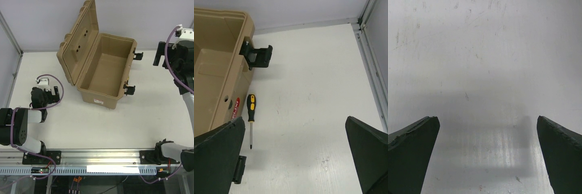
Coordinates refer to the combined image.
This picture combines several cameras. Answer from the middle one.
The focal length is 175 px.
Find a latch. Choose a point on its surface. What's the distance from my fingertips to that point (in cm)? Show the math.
Where the fingertips would meet: pixel (295, 119), depth ≈ 14.9 cm
Latch: pixel (256, 56), depth ≈ 42.6 cm
Forward = object depth - fingertip depth = 42.6 - 14.9 = 27.7 cm
Right of the fingertips ≈ -9.6 cm
Down from the fingertips ≈ -12.0 cm
Total distance = sqrt(forward^2 + right^2 + down^2) = sqrt(27.7^2 + (-9.6)^2 + (-12.0)^2) = 31.7 cm
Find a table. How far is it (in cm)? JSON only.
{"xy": [315, 80], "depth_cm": 54.5}
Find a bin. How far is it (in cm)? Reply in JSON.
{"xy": [226, 93], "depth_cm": 35.2}
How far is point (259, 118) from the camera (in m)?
0.510
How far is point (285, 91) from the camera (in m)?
0.536
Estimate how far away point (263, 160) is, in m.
0.474
